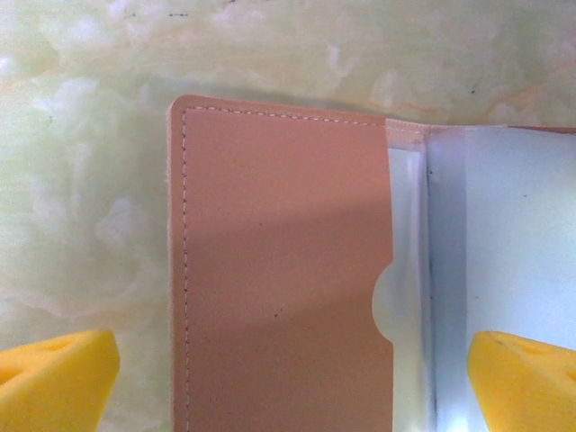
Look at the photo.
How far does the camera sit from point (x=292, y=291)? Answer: Roughly 8.8 centimetres from the viewpoint.
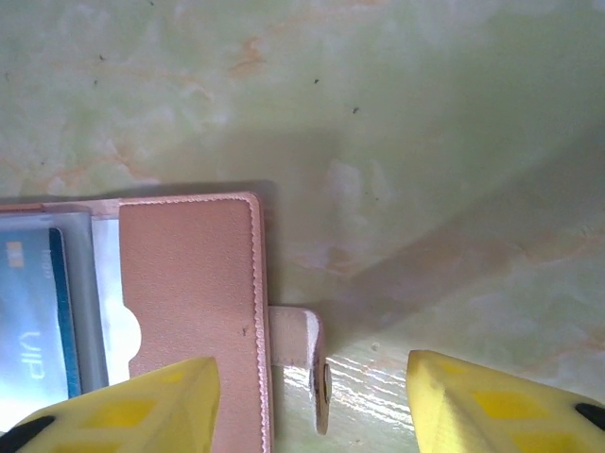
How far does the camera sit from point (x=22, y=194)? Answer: Roughly 16.5 centimetres from the viewpoint.
